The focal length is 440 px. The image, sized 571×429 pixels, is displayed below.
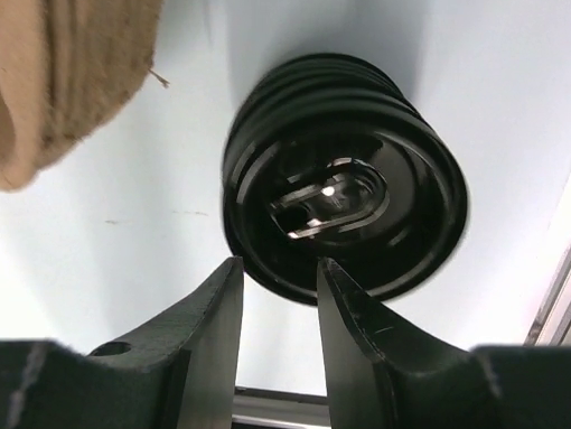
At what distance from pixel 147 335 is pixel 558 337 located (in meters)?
0.339

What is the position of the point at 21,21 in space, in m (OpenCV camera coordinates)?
(-0.064, -0.047, 0.105)

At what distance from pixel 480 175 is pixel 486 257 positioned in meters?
0.058

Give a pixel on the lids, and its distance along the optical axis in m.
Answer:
(345, 206), 0.176 m

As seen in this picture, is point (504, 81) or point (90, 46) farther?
point (504, 81)

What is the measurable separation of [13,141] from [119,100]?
4.0 centimetres

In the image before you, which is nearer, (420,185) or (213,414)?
(213,414)

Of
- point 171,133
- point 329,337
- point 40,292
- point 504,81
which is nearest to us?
point 329,337

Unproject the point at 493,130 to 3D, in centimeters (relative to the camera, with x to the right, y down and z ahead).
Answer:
(10.7, -4.3, 22.5)

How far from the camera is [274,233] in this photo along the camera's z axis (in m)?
0.180

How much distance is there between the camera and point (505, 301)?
0.287 meters

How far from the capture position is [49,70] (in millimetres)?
116

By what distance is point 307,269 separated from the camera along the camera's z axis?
0.185 metres

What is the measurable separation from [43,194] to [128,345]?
0.249 m

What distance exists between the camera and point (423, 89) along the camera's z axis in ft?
0.712

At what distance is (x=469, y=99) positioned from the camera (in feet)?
0.713

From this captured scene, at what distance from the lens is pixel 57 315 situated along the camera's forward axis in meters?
0.349

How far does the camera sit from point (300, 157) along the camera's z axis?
0.164 m
